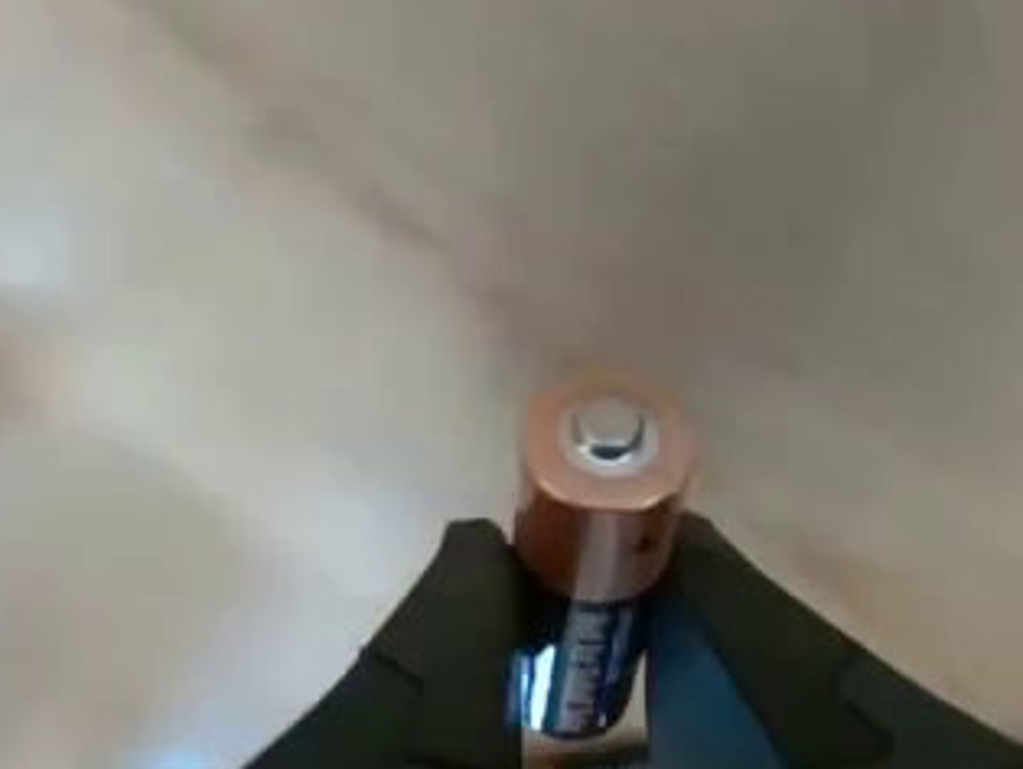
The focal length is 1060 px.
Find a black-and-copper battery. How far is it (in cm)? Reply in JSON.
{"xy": [601, 438], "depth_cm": 8.6}
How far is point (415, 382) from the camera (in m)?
0.112
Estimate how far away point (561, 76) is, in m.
0.089
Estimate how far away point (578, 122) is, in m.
0.092
